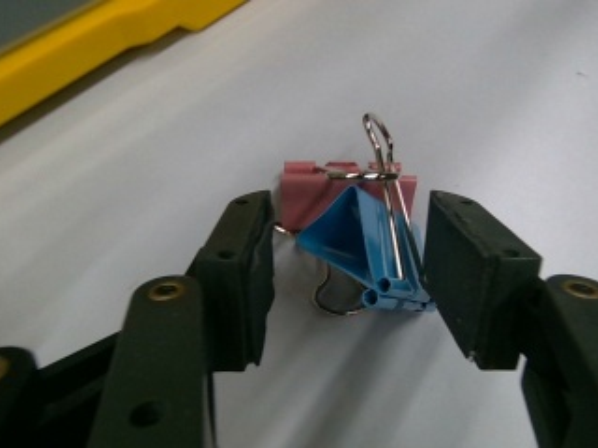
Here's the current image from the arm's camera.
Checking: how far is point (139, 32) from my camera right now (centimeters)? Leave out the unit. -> 17.1
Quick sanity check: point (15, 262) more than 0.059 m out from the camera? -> yes
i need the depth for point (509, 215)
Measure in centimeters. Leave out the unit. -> 14.0
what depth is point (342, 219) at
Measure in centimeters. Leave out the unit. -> 9.7
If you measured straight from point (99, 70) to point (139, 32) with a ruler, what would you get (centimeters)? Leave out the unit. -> 2.6
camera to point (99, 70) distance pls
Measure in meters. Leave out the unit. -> 0.181
